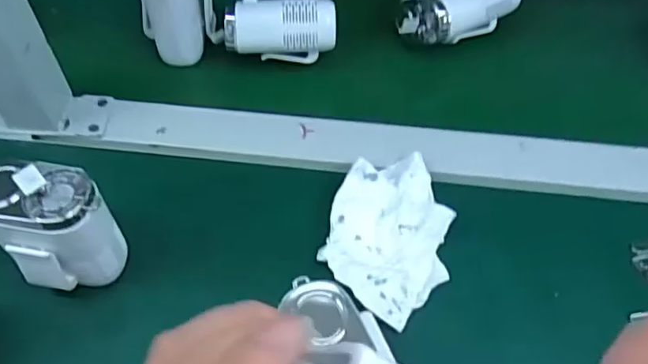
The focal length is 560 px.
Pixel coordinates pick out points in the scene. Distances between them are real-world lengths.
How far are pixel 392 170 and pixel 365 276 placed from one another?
90 millimetres

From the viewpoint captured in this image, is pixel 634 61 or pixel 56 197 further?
pixel 634 61

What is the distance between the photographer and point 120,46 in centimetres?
45.4

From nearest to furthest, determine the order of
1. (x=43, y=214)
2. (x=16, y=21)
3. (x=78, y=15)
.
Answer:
(x=43, y=214)
(x=16, y=21)
(x=78, y=15)

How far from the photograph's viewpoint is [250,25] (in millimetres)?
414

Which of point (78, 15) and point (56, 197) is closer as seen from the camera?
point (56, 197)

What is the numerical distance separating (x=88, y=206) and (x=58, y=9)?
280mm

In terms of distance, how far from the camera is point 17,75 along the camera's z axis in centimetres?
35.3

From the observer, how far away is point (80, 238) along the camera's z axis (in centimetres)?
30.0

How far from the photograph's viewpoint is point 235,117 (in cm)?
43.0

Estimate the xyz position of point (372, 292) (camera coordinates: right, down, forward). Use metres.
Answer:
(0.029, 0.067, 0.343)

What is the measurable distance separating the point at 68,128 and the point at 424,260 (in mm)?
273

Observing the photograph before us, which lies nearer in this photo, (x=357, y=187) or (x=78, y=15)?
(x=357, y=187)

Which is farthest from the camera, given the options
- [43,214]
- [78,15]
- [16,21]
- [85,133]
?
[78,15]

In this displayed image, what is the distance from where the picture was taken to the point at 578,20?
1.633ft

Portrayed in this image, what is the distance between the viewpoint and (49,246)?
0.300 metres

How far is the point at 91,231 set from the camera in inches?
11.98

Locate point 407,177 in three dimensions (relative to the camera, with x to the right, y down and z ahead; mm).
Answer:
(57, -3, 387)

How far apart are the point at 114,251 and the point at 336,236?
0.450ft

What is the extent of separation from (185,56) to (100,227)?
0.185 m

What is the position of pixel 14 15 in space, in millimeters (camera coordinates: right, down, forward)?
(-190, -102, 335)

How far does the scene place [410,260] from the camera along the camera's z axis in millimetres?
357

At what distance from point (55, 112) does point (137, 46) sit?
0.310ft
